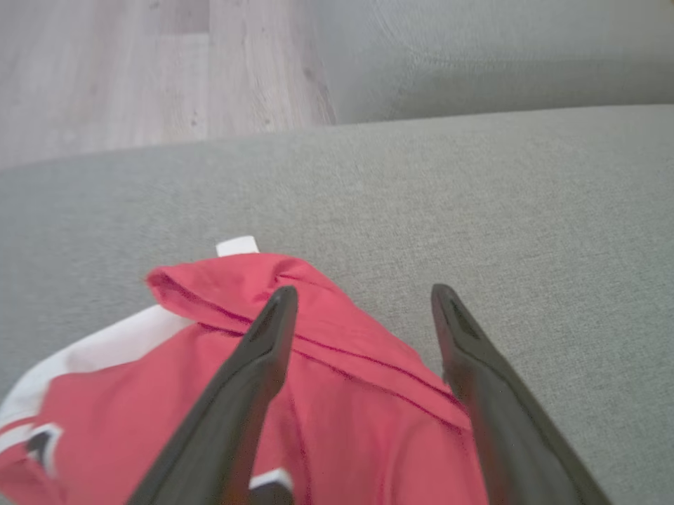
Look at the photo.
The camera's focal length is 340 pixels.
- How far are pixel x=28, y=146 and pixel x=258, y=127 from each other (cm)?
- About 50.4 cm.
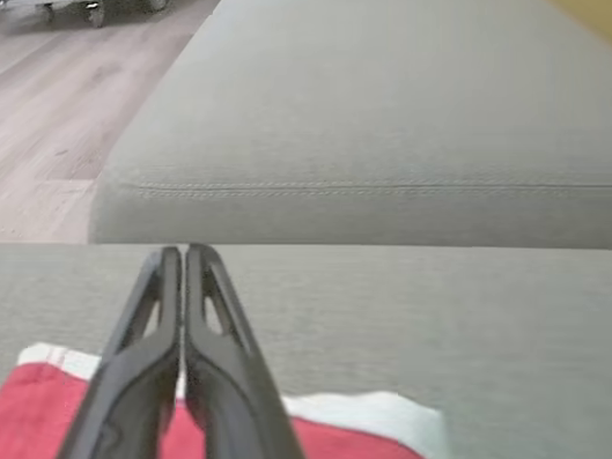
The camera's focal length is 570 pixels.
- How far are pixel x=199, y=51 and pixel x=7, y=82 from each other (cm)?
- About 142.0 cm.
